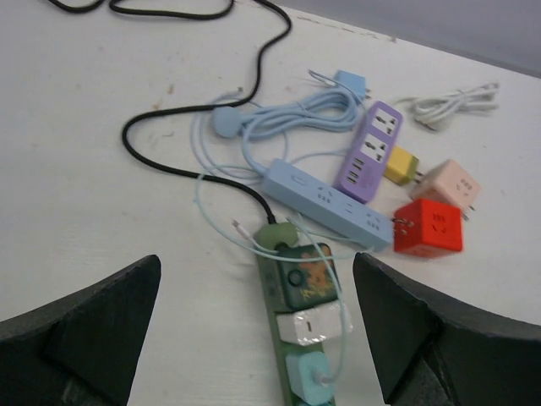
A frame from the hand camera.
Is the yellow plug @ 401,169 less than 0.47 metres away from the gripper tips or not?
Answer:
Yep.
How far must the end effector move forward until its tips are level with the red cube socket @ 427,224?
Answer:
Roughly 0.162 metres.
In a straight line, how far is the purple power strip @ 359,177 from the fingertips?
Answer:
About 0.302 metres from the purple power strip @ 359,177.
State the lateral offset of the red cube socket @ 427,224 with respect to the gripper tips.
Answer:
My estimate is 0.190 metres to the right.
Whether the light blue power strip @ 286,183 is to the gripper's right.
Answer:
Yep.
